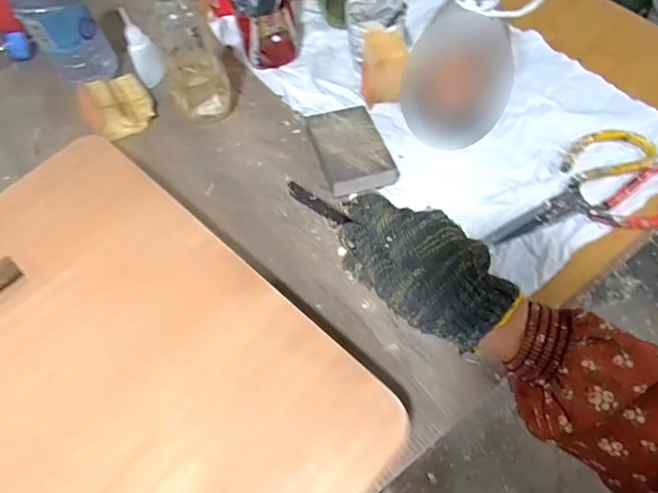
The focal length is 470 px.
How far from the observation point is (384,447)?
32.3 cm

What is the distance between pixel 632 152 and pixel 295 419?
1.426 ft

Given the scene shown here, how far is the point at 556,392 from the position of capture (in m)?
0.29

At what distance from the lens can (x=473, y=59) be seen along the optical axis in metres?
0.46

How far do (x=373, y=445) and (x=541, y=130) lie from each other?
0.38 metres

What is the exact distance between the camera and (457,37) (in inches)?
17.85

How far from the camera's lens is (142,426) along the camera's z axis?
1.127 feet

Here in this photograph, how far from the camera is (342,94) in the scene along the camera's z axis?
55.9cm

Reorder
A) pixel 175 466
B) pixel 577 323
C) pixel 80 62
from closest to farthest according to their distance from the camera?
pixel 577 323
pixel 175 466
pixel 80 62

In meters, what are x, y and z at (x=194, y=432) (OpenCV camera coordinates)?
(-0.096, 0.133, 0.340)

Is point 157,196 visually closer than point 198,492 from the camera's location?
No

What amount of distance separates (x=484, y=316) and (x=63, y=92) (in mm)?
565

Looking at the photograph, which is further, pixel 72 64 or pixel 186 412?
pixel 72 64

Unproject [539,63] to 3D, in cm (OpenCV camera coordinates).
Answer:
(24.8, -21.6, 55.9)

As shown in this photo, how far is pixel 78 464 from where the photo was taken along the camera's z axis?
1.096ft

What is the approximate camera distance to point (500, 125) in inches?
20.23

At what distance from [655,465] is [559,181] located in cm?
28.3

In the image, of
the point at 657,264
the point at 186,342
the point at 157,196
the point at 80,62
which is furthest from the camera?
the point at 657,264

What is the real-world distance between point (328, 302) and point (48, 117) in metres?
0.42

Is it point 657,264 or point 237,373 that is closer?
point 237,373

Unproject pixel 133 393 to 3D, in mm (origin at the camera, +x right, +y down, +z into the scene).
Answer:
(-146, 110, 354)

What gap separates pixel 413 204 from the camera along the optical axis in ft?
1.59

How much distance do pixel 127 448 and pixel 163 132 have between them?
0.34 meters
